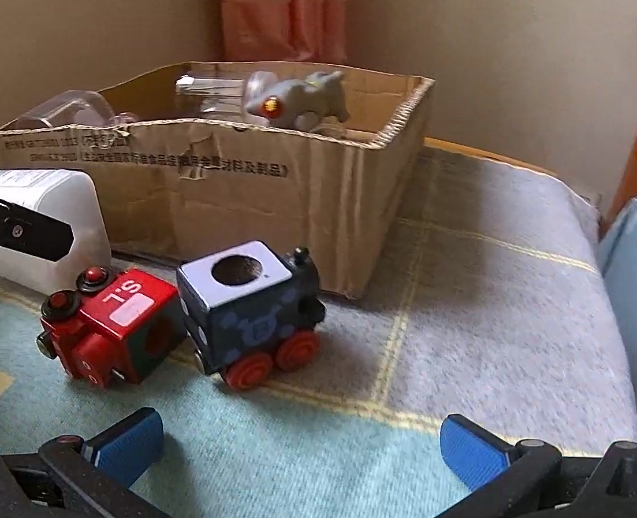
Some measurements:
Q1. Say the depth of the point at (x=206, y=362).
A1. 15.2 cm

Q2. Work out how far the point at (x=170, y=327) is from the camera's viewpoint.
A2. 17.0 cm

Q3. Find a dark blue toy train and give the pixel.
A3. (x=254, y=313)

